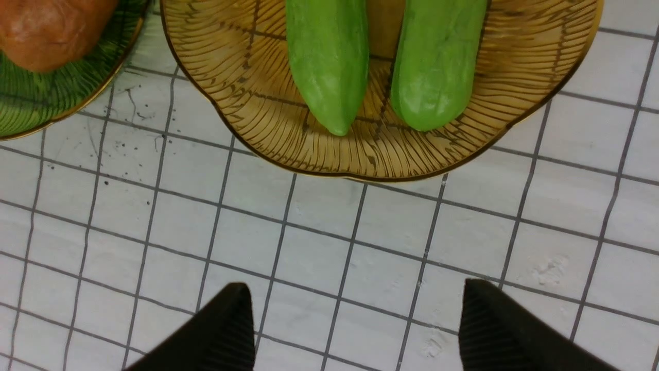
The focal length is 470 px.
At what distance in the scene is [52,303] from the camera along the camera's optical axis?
358mm

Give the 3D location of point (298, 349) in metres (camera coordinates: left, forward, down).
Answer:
(0.028, 0.321, 0.107)

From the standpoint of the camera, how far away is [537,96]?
252mm

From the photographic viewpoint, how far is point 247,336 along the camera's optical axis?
0.111m

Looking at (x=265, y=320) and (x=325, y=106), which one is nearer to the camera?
(x=325, y=106)

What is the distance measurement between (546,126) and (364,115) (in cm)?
11.1

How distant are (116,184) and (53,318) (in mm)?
118

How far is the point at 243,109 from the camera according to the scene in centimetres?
29.3

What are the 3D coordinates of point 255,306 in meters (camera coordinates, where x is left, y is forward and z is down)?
(0.059, 0.326, 0.079)

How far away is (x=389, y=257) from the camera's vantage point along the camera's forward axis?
0.306 metres

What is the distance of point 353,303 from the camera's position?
312 mm

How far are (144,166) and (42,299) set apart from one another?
13.6 cm

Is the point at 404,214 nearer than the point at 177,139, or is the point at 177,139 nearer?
the point at 404,214

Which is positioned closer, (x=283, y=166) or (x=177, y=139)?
(x=283, y=166)

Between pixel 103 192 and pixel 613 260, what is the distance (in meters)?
0.344

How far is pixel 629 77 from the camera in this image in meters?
0.274

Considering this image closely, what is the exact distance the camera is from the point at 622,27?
273 millimetres

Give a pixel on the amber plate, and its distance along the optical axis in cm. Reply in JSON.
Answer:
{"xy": [247, 103], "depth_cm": 29.7}
